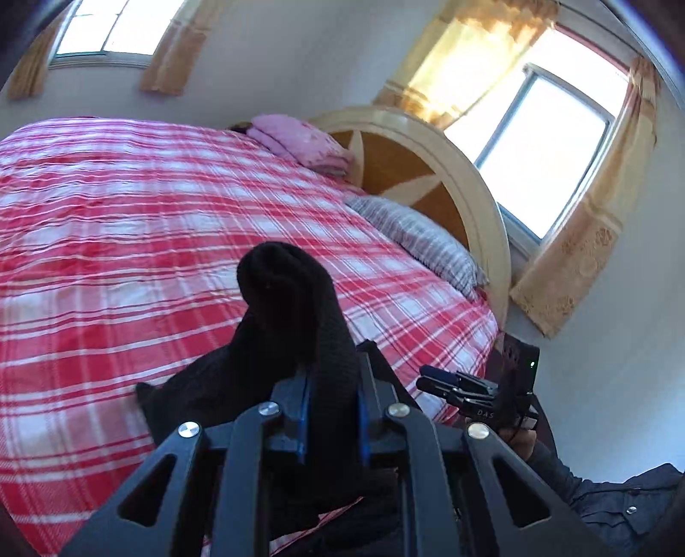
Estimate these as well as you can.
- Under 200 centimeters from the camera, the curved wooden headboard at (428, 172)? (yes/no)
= yes
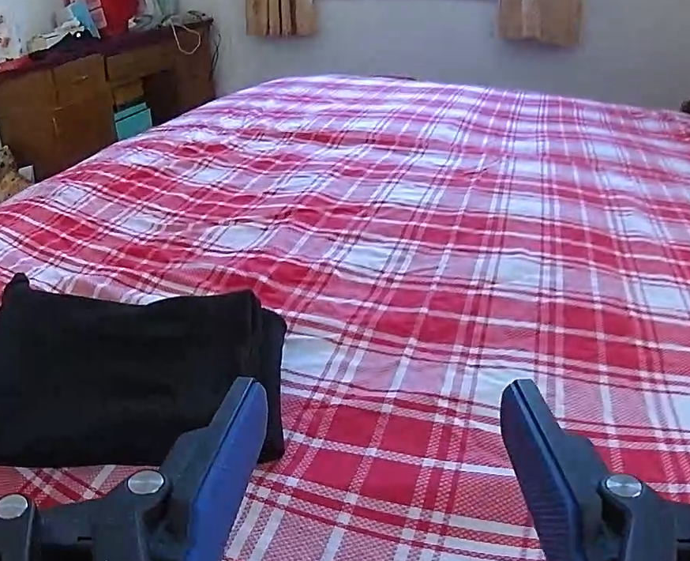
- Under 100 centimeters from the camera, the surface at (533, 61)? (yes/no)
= no
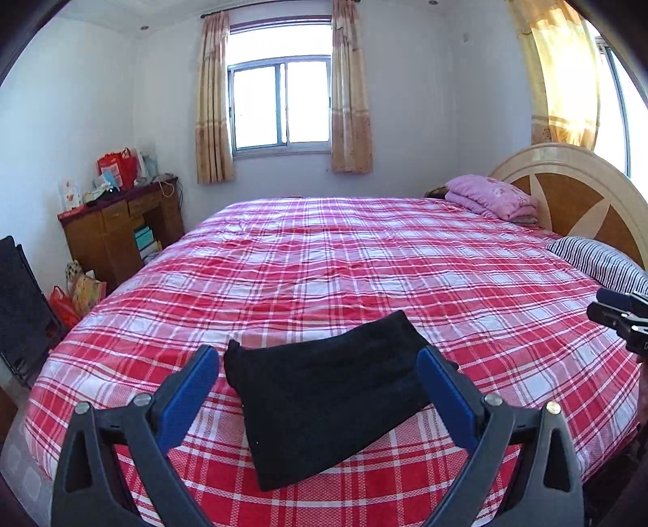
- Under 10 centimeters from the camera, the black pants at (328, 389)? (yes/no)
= no
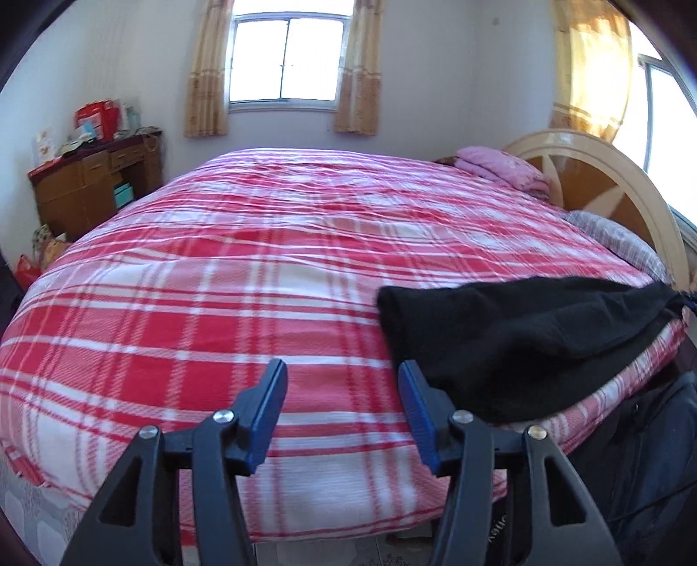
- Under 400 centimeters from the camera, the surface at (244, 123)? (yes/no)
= yes
